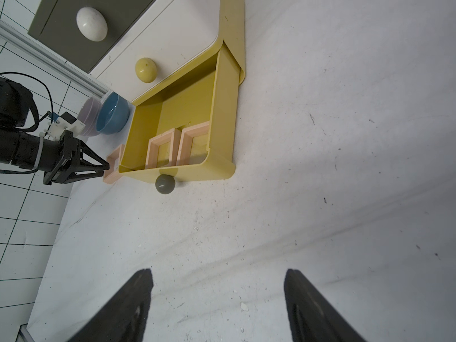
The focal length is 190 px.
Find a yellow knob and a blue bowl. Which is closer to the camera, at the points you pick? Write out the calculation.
Yellow knob: at (146, 68), depth ≈ 25.3 cm
Blue bowl: at (114, 114), depth ≈ 47.9 cm
Compare the depths: 25.3 < 47.9
Closer: yellow knob
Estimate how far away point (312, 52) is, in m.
0.24
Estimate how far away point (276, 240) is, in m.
0.20
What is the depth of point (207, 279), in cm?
23.1
